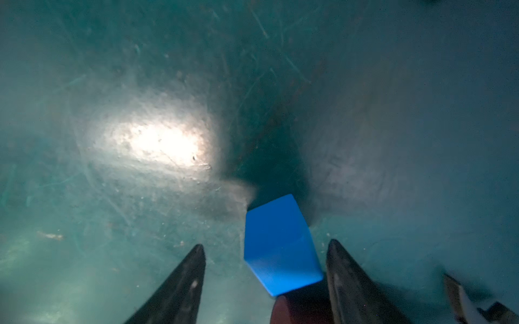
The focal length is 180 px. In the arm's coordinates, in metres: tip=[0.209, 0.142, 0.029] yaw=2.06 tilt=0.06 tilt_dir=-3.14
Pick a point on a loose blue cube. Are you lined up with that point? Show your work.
Loose blue cube: at (280, 246)
Spot straight below the gripper: (259, 252)
Error right in the picture ≈ 0.010 m
Error up in the picture ≈ 0.014 m
Picture right, in the arm's axes = (cos(yaw), sin(yaw)) = (cos(2.06), sin(2.06)) = (-0.470, 0.883)
Picture up, in the arm's axes = (-sin(yaw), cos(yaw)) = (-0.883, -0.470)
Move = error right × picture right + error up × picture up = 0.010 × (-0.470, 0.883) + 0.014 × (-0.883, -0.470) = (-0.017, 0.002) m
Goal = tip + move = (0.209, 0.142) + (-0.017, 0.002) = (0.192, 0.144) m
Distance to move = √((-0.017)² + 0.002²) = 0.017 m
Lined up (within 0.02 m)? 0.017 < 0.02, so yes
